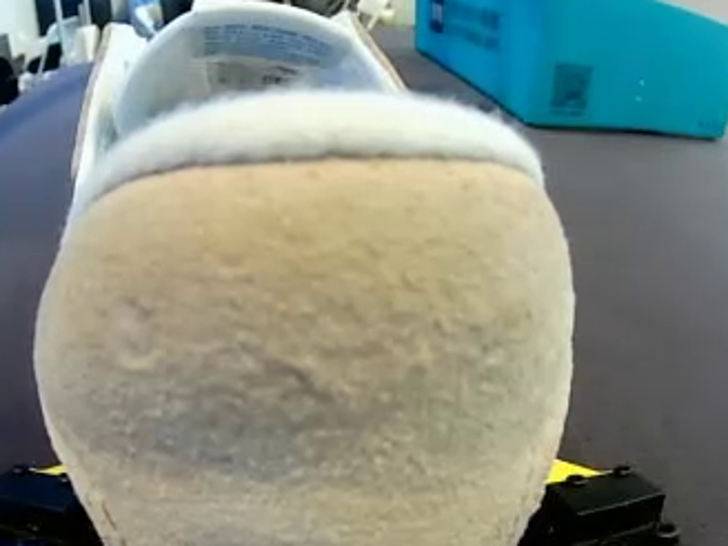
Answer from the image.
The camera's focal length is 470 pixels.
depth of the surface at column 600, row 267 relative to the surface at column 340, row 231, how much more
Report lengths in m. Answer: 0.172 meters
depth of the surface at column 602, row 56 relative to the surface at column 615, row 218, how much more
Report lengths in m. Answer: 0.087 meters
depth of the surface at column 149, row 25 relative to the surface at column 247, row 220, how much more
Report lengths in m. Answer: 2.178 meters
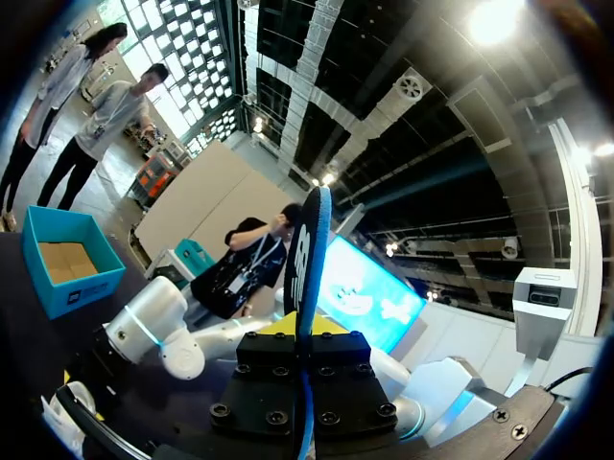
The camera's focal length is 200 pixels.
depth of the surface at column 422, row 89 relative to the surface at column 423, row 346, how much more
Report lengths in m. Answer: 0.324 meters
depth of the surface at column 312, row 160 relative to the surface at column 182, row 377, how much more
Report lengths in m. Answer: 6.833 meters
